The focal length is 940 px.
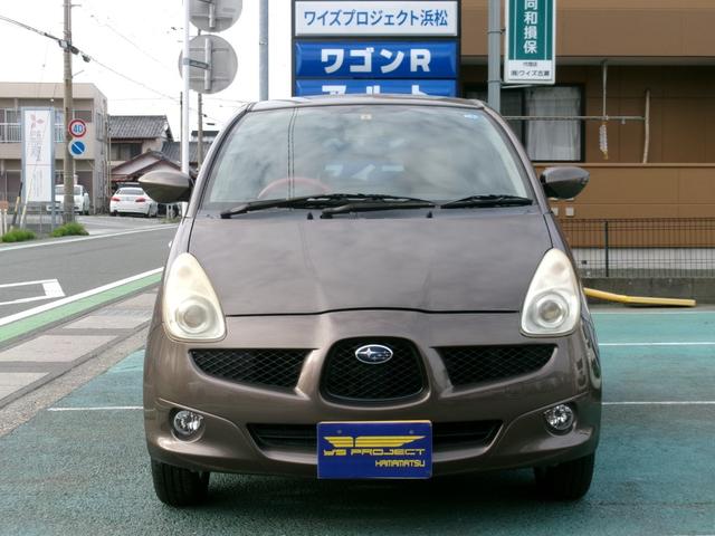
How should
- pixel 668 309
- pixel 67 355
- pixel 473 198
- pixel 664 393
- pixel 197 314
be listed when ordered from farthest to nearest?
pixel 668 309 → pixel 67 355 → pixel 664 393 → pixel 473 198 → pixel 197 314

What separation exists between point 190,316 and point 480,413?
1.12 metres

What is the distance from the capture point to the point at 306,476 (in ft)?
11.0

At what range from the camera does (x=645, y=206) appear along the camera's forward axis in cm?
1523

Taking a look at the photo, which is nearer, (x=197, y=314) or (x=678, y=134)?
(x=197, y=314)

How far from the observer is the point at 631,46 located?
15328 mm

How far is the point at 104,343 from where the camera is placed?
827cm

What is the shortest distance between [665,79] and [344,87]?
6.55 m

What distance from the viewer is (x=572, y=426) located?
3.44 m

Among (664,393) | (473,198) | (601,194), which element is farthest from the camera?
(601,194)

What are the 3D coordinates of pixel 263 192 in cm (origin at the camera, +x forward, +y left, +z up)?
(433, 43, 35)

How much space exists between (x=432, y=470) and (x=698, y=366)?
4.49 m

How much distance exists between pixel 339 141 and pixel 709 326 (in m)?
6.14

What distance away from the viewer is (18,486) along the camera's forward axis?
4215mm

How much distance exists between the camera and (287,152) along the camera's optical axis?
14.9ft

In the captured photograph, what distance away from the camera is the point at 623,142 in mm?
16547

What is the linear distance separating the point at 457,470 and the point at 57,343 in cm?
576

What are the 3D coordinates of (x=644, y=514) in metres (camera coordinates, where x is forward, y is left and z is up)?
(3.74, -1.14, -0.98)

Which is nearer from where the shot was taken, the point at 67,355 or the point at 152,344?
the point at 152,344

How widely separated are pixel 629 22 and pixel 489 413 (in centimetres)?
1343

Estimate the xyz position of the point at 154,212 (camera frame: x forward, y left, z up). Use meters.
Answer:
(49.72, 10.71, 2.92)

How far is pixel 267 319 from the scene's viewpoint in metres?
3.39

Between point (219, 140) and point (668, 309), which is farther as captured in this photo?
point (668, 309)
